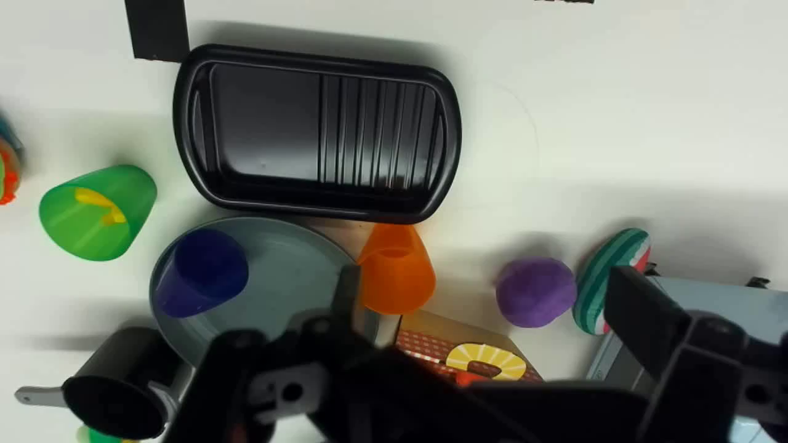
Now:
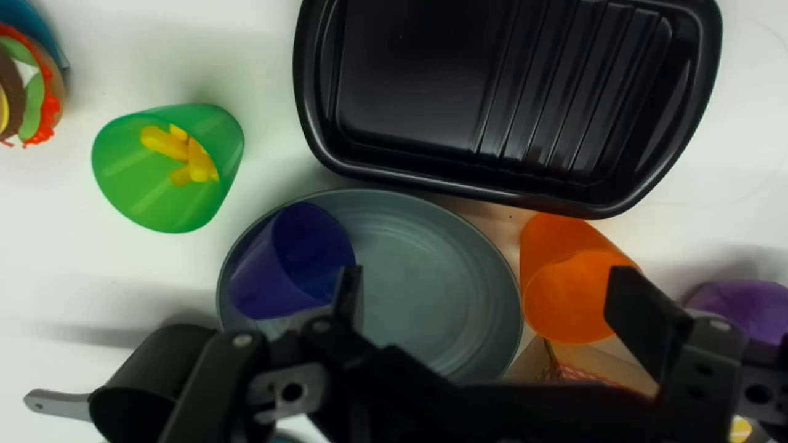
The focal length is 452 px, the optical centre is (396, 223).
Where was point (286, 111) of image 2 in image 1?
[183, 165]
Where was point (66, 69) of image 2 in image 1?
[20, 149]
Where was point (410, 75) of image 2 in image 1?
[264, 134]
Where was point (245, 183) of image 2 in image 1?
[162, 217]
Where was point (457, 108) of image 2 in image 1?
[303, 153]
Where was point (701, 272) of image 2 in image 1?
[509, 254]
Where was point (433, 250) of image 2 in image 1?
[309, 254]
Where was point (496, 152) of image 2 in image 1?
[337, 181]
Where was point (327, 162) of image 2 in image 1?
[212, 199]
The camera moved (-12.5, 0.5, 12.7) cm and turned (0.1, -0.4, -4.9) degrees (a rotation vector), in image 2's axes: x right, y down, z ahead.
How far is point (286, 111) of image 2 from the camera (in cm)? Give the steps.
Match in image 1: (183, 165)
Lens distortion: small
Without the rotation = (183, 165) rotated by (-0.1, 0.4, 4.9) degrees = (193, 148)
Parallax in x = 193 − 286 = -93 px
Pixels from centre = 193 − 396 = -203 px
Depth = (focal length × move right − pixels from centre × move ahead) / parallax = (452 × (-12.5) − (-203) × 12.7) / (-93) = (-5650 − (-2578.1)) / (-93) = -3071.9 / (-93) = 33.0 cm
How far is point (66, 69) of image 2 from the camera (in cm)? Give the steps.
Match in image 1: (20, 149)
Lens distortion: small
Without the rotation = (20, 149) rotated by (-0.1, 0.4, 4.9) degrees = (33, 119)
Parallax in y = 119 − 69 = 50 px
Pixels from centre = 119 − 223 = -104 px
Depth = (focal length × move down − pixels from centre × move ahead) / parallax = (452 × 0.5 − (-104) × 12.7) / 50 = (226 − (-1320.8)) / 50 = 1546.8 / 50 = 30.9 cm
